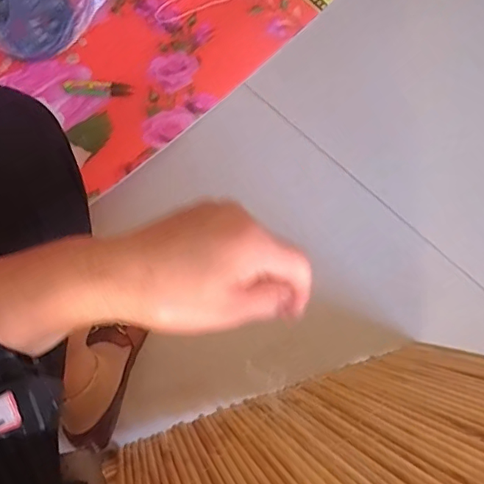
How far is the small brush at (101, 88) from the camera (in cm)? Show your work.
Edge pixels: (63, 89), (131, 89)
Physical size parallel to the image plane ≈ 11.9 cm
Apparent size = 131 − 63 = 68 px
Focal length ≈ 520 px
Distance = focal length × physical size / apparent size = 520 × 11.9 / 68 = 91.0 cm
